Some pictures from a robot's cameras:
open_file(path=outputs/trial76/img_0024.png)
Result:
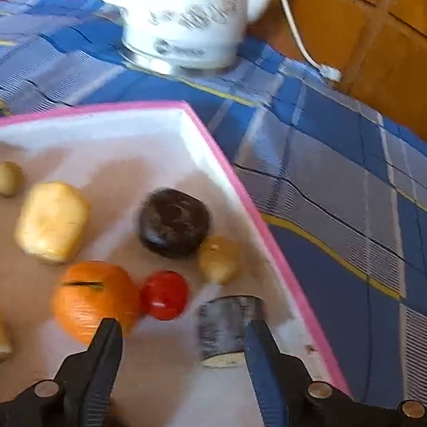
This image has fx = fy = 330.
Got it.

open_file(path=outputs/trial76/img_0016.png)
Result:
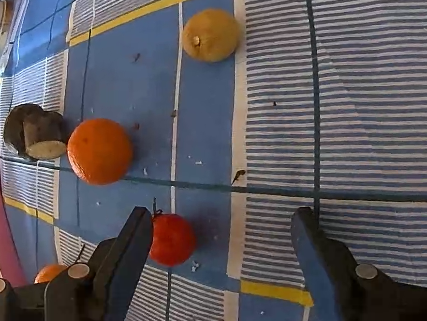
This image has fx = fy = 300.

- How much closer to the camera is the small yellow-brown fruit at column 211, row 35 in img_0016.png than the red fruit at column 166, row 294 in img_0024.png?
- 2.6 centimetres
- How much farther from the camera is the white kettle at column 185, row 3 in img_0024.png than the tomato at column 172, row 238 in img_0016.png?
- 14.8 centimetres
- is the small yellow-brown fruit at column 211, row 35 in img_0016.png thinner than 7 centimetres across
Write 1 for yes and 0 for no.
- 1
